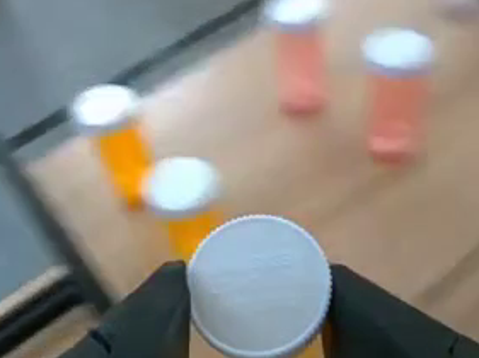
<question>In standard pixel coordinates, does the pink bottle at (398,48) have a smaller x-coordinate than the white cap at (256,268)?</question>
<answer>no</answer>
<question>If the orange bottle at (104,106) and the pink bottle at (398,48) swapped places, would the orange bottle at (104,106) end up farther left in the picture?</question>
<answer>no</answer>
<question>Relative to the white cap at (256,268), does the orange bottle at (104,106) belong to the background or the foreground of the shot?</question>
<answer>the background</answer>
<question>If I want to set a napkin beside the orange bottle at (104,106) on the side facing the white cap at (256,268), which side of the orange bottle at (104,106) is that in the image, left or right?</question>
<answer>right</answer>
